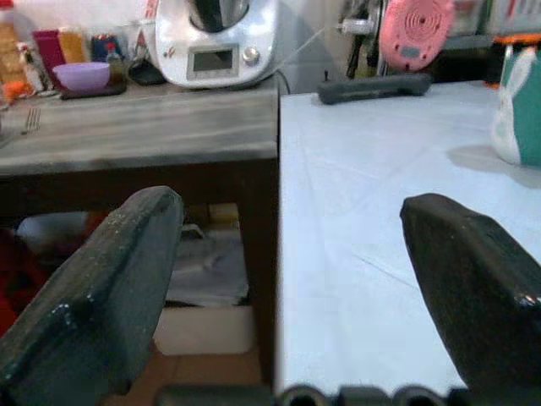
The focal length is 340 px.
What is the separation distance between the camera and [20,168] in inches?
18.15

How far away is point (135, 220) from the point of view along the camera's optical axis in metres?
0.075

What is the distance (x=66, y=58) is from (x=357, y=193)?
1027 mm

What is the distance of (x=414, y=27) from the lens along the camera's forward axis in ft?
2.079

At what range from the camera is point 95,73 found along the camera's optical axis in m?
0.905

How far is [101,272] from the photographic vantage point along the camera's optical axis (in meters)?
0.061

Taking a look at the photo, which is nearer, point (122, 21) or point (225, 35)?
point (225, 35)

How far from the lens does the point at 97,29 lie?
0.998m

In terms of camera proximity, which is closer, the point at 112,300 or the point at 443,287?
the point at 112,300

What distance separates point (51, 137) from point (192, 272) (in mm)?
498

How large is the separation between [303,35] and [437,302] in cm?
106.2

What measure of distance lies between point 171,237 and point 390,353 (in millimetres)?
120

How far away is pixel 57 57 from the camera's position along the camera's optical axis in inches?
38.71

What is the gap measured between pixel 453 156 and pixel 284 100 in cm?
40.1

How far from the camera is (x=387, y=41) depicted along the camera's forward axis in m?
0.644

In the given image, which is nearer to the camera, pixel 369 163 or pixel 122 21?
pixel 369 163

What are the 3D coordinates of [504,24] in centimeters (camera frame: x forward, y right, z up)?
(66.9, 46.0, 34.0)

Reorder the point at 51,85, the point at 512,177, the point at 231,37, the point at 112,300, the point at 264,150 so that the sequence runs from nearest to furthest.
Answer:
the point at 112,300 < the point at 512,177 < the point at 264,150 < the point at 231,37 < the point at 51,85

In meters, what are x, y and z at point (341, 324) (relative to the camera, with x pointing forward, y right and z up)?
(0.173, 0.036, -0.064)

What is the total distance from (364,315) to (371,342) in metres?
0.017

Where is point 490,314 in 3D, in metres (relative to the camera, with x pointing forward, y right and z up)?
(0.065, 0.042, -0.022)

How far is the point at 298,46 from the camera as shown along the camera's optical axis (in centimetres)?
103.0

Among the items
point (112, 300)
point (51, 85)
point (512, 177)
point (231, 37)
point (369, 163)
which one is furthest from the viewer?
point (51, 85)
